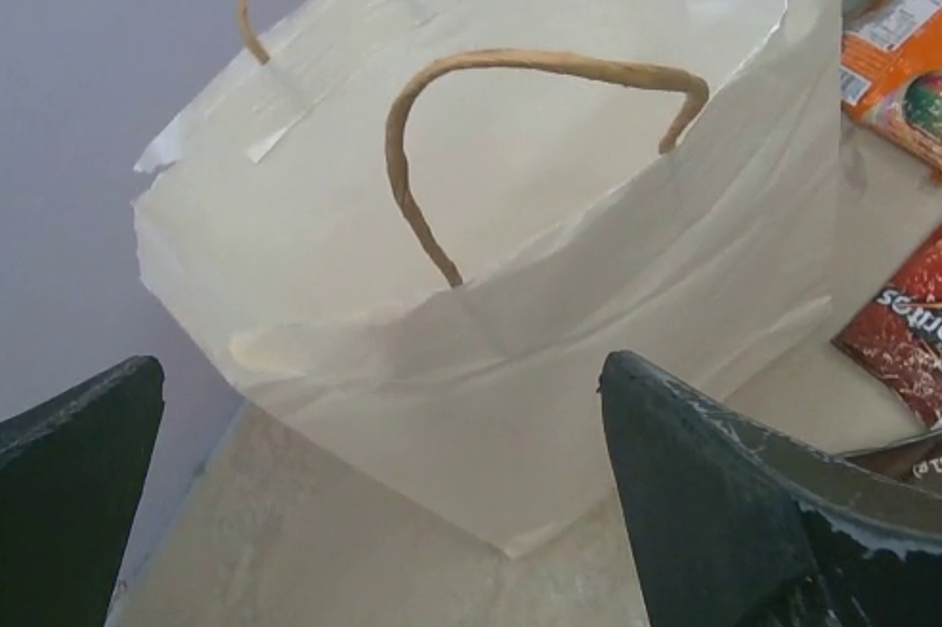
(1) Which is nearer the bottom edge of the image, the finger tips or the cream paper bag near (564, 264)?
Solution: the finger tips
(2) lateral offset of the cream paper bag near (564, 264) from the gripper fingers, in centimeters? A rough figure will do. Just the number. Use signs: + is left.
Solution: -5
